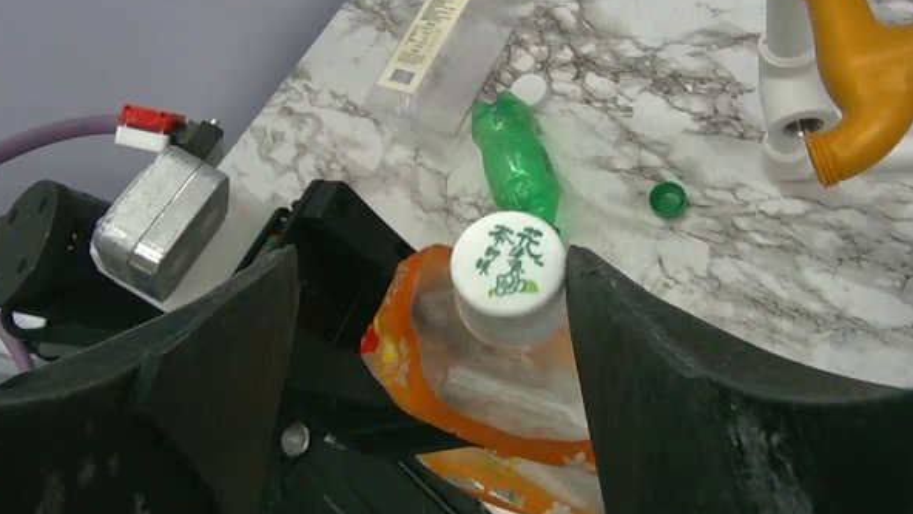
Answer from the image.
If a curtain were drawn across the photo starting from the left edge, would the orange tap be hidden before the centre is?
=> no
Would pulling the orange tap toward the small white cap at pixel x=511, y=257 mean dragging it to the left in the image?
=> yes
